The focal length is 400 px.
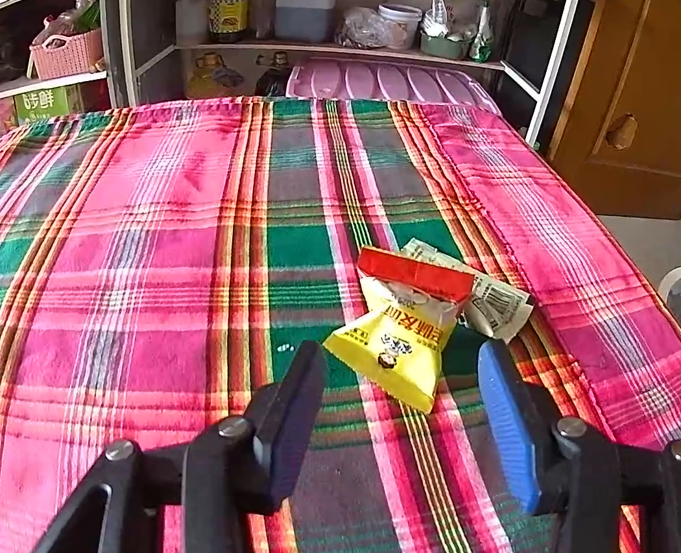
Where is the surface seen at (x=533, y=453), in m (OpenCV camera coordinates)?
(0.037, 0.037, 0.068)

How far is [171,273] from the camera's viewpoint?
208mm

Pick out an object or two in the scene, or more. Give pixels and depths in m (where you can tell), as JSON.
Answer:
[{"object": "white wrapper", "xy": [493, 300]}, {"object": "yellow snack wrapper", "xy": [398, 342], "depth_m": 0.166}, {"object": "plaid tablecloth", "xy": [145, 255], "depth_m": 0.218}]

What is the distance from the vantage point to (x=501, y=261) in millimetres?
228

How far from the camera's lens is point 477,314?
0.580ft

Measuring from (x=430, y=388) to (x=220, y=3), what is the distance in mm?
1115

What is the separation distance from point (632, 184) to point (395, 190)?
4.096 ft

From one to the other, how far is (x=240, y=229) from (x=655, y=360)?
262mm

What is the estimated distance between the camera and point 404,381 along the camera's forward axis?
0.17 m

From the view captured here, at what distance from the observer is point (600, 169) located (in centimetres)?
102.2

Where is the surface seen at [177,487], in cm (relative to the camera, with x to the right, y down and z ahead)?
(-3.5, 4.3, 6.8)

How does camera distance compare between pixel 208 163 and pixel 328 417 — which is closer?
pixel 328 417

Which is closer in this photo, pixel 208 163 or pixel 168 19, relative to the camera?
pixel 208 163

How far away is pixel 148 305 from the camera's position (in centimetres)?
19.3

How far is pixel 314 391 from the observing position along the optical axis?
0.10 m

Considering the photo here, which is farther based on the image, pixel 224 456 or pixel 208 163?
pixel 208 163

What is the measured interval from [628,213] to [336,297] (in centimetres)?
141.7

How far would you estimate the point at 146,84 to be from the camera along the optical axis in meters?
0.86
